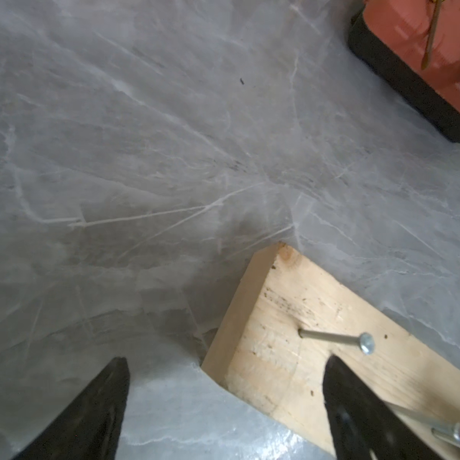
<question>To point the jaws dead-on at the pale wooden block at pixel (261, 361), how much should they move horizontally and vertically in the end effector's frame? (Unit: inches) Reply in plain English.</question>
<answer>The sideways and vertical offset from the gripper's axis to the pale wooden block at pixel (261, 361) is 0.7 in right and 1.0 in down.</answer>
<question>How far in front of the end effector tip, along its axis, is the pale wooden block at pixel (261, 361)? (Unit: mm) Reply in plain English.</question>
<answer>The forward distance from the fingertips along the gripper's axis to the pale wooden block at pixel (261, 361) is 24 mm.</answer>
